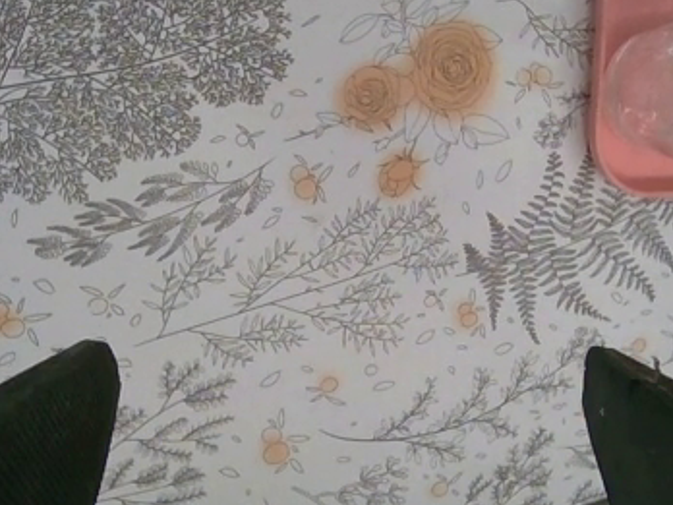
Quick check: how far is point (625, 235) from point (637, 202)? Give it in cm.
1.8 centimetres
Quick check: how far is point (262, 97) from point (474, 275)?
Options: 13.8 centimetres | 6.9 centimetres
13.8 centimetres
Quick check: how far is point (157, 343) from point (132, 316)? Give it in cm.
1.7 centimetres
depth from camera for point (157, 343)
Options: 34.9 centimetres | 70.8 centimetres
34.9 centimetres
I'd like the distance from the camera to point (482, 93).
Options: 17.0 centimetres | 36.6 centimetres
36.6 centimetres
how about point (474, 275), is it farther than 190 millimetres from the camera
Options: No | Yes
Yes
